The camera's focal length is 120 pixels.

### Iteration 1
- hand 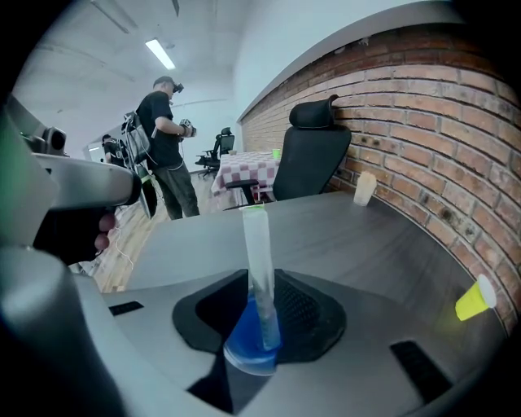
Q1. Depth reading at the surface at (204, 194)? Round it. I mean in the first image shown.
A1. 223cm


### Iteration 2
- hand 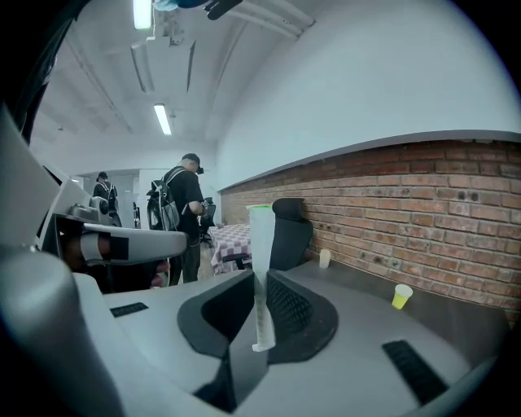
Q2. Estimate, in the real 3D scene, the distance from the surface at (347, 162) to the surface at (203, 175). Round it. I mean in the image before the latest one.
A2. 327cm

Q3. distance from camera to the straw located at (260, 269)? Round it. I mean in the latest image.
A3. 10cm

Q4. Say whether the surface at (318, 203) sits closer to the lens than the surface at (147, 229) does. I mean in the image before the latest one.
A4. Yes

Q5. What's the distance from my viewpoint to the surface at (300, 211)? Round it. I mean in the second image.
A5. 79cm

